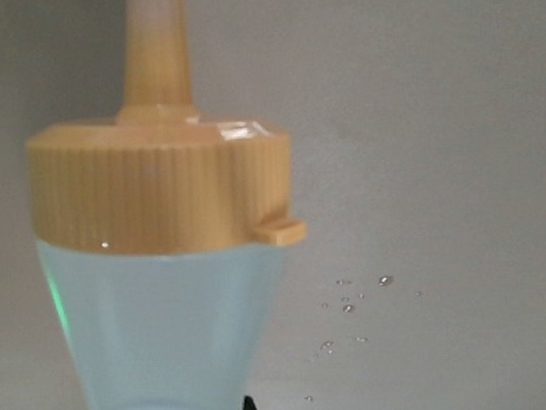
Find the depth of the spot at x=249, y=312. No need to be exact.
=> 33 cm
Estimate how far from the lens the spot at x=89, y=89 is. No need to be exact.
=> 29 cm
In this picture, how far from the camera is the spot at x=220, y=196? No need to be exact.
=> 9 cm
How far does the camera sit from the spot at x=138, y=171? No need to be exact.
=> 8 cm
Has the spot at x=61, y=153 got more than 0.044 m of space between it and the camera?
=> Yes
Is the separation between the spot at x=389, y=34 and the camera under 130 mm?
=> No
